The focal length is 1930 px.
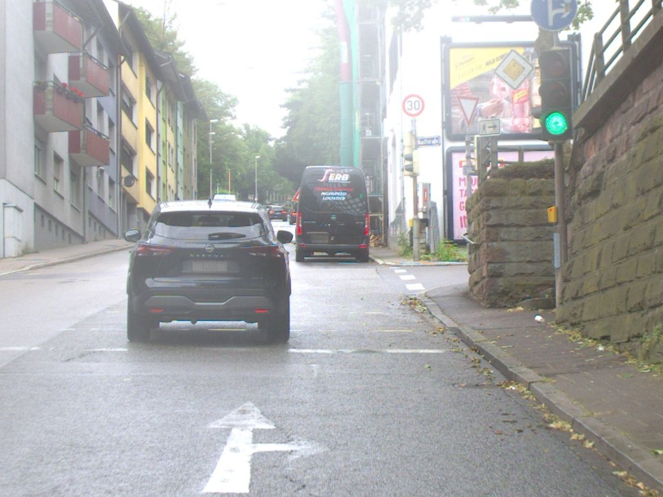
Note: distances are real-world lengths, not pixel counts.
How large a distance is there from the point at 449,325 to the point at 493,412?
10.2m

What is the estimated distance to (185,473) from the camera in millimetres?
11072

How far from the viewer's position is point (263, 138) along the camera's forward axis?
67.7 feet

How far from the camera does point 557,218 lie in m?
28.2

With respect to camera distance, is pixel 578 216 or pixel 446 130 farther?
pixel 446 130

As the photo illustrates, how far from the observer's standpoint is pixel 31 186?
5894cm

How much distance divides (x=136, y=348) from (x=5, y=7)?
39.4m

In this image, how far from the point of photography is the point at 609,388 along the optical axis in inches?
612

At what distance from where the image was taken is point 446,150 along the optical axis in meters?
56.4

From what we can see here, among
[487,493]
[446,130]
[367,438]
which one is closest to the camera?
[487,493]

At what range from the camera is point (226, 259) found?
810 inches

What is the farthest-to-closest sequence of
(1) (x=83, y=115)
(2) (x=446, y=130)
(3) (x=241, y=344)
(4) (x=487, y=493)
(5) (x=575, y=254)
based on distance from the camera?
(1) (x=83, y=115), (2) (x=446, y=130), (5) (x=575, y=254), (3) (x=241, y=344), (4) (x=487, y=493)

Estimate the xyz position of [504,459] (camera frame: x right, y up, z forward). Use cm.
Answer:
(107, -129, 1197)

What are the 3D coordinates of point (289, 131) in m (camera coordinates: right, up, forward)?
(-0.45, 1.24, 20.62)

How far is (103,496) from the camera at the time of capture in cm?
1013

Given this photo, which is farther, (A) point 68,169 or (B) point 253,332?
(A) point 68,169

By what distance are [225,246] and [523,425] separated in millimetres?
7240

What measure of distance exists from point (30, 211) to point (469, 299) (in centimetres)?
3013

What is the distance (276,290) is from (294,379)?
3533 mm

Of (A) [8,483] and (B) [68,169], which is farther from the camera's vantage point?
(B) [68,169]

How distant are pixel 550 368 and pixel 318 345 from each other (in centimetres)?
378

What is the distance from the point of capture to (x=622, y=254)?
20.2 metres

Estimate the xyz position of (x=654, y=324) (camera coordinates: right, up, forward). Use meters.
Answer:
(2.95, -0.69, 17.67)
